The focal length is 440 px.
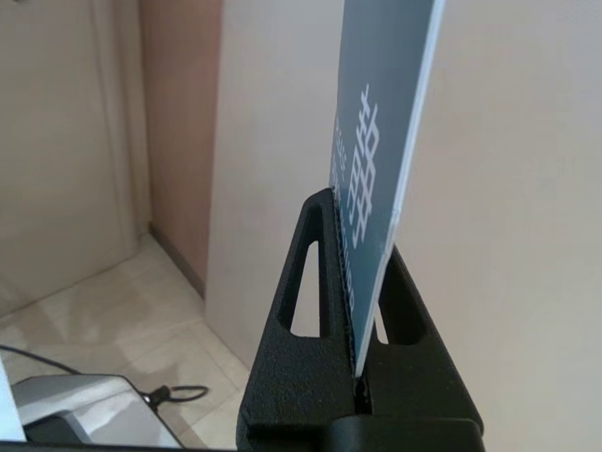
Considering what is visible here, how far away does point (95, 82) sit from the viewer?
2.649 feet

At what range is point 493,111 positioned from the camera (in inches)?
13.39

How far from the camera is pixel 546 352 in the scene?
0.390 metres

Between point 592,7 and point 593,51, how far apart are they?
0.026 m

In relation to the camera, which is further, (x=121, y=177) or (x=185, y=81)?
(x=121, y=177)

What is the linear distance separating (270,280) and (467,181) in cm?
36.6

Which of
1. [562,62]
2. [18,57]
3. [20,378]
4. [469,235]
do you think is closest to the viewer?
[562,62]

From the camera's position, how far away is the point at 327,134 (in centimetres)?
46.3

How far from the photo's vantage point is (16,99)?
72.9cm

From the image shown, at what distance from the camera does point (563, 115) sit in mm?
306

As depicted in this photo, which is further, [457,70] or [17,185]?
[17,185]

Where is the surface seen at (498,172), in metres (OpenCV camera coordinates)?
(0.158, -0.043, 0.356)

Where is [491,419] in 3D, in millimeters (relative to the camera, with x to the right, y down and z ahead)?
(205, 209, 476)

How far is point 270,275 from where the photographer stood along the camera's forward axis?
0.663m

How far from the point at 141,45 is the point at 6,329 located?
68.8 centimetres

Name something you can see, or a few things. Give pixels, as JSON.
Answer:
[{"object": "cable", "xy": [158, 396]}, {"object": "card", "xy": [379, 138]}]

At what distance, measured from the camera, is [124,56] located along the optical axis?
2.713 ft

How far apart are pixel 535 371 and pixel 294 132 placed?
338 millimetres
